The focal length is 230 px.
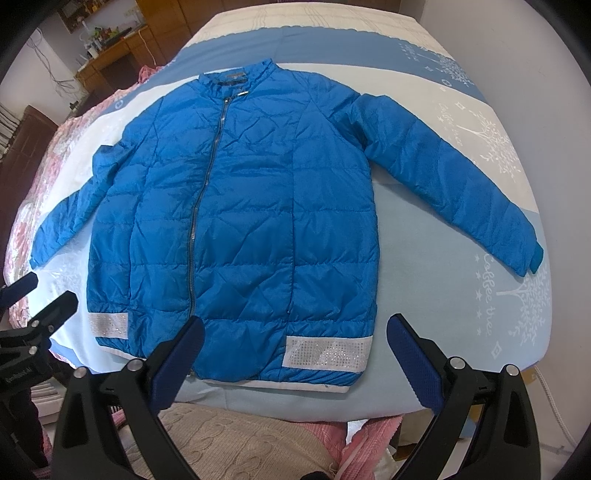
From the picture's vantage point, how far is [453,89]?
1.136 ft

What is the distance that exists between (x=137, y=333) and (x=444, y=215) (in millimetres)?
437

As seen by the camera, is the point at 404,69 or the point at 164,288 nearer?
the point at 164,288

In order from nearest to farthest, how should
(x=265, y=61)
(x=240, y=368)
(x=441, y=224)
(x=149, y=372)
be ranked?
(x=149, y=372) < (x=240, y=368) < (x=441, y=224) < (x=265, y=61)

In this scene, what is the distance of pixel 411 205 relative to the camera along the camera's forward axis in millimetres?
276

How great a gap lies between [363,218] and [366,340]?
0.441 feet

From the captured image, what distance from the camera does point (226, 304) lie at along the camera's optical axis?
232 mm

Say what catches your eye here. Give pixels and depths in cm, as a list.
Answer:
- bright blue quilted jacket [240, 221]: 25.4 cm

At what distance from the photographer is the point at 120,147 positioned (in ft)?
1.03

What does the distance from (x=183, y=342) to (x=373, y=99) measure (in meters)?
0.36

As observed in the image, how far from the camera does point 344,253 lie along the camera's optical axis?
0.24m

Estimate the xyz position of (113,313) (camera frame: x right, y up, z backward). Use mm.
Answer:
(-255, -91, -237)

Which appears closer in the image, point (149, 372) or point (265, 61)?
point (149, 372)

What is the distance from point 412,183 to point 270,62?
0.36 m

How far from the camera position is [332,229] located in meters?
0.25

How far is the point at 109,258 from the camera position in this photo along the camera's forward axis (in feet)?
0.84

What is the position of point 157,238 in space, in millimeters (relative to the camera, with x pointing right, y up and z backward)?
(-178, 14, -258)

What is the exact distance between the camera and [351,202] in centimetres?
25.5
